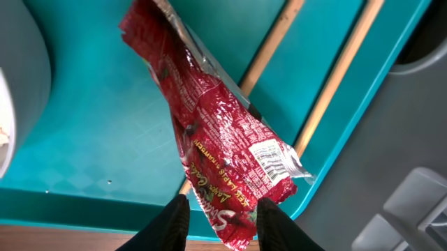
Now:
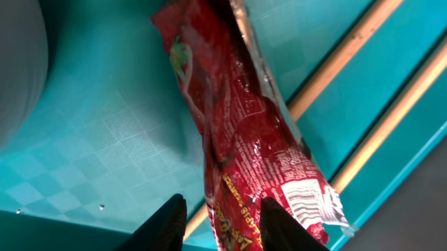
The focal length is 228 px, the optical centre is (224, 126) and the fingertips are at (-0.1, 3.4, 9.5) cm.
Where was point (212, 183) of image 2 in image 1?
[183, 146]
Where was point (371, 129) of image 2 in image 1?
[321, 91]
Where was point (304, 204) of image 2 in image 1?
[271, 162]
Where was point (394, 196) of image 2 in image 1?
[349, 147]
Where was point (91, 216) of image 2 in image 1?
[102, 191]
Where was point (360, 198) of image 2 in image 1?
[321, 151]
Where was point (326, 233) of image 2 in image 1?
[295, 185]
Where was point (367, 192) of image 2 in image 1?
[325, 145]
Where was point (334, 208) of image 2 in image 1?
[294, 162]
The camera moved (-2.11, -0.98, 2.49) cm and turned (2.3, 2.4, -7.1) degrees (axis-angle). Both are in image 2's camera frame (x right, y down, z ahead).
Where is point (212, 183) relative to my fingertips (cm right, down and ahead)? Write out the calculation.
In image 1: (183, 146)
Lens distortion: small
With the camera's turn undone = (183, 146) rotated by (-2.3, -2.4, 7.1) degrees = (170, 150)
Parallax in x = 170 − 212 = -42 px
Pixels from centre = 170 − 224 = -54 px
Depth = (focal length × move right − pixels from centre × move ahead) / parallax = (228 × (-2.11) − (-54) × 2.49) / (-42) = (-481.08 − (-134.46)) / (-42) = -346.62 / (-42) = 8.3 cm
Right of the camera = (x − centre x) × depth / focal length = (212 − 224) × 8.3 / 228 = -0.4 cm
Down from the camera = (y − centre y) × depth / focal length = (183 − 126) × 8.3 / 228 = 2.1 cm
Offset = (right, down, depth) − fingertips = (-0.4, 2.1, 8.3) − (-0.1, 3.4, 9.5) = (-0.3, -1.3, -1.2) cm
Would closing now pinch that exact spot? maybe
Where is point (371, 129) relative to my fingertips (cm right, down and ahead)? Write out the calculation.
In image 1: (321, 91)
Lens distortion: small
With the camera's turn undone = (321, 91) rotated by (-2.3, -2.4, 7.1) degrees = (312, 112)
Parallax in x = 312 − 371 = -59 px
Pixels from centre = 312 − 224 = 88 px
Depth = (focal length × move right − pixels from centre × move ahead) / parallax = (228 × (-2.11) − 88 × 2.49) / (-59) = (-481.08 − 219.12) / (-59) = -700.2 / (-59) = 11.9 cm
Right of the camera = (x − centre x) × depth / focal length = (371 − 224) × 11.9 / 228 = 7.7 cm
Down from the camera = (y − centre y) × depth / focal length = (129 − 126) × 11.9 / 228 = 0.2 cm
Offset = (right, down, depth) − fingertips = (7.7, 0.2, 11.9) − (-0.1, 3.4, 9.5) = (7.8, -3.2, 2.4) cm
Would closing now pinch that exact spot? no
